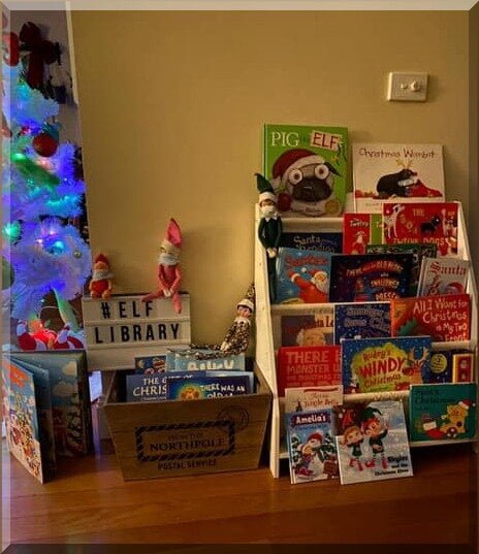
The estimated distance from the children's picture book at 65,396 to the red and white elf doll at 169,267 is 45 centimetres.
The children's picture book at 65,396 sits 219 centimetres from the camera.
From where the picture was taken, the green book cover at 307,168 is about 228 centimetres away.
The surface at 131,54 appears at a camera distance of 220 centimetres.
